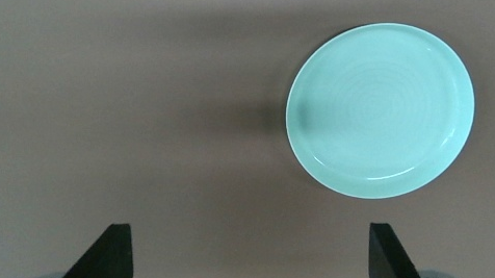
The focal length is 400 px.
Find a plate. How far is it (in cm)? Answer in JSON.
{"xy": [381, 109], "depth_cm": 40.7}
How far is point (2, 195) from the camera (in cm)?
43.4
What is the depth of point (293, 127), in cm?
40.8
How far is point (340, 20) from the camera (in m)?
0.382
